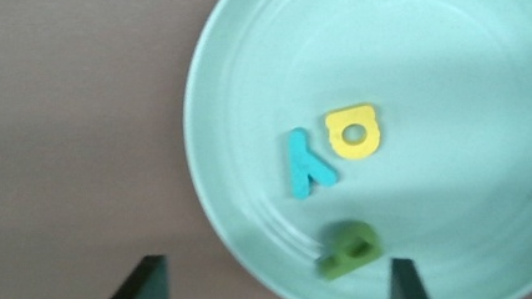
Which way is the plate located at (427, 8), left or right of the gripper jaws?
Right.
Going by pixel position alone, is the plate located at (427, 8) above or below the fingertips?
Above.
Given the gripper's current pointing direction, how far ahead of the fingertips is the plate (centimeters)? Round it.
7 centimeters.
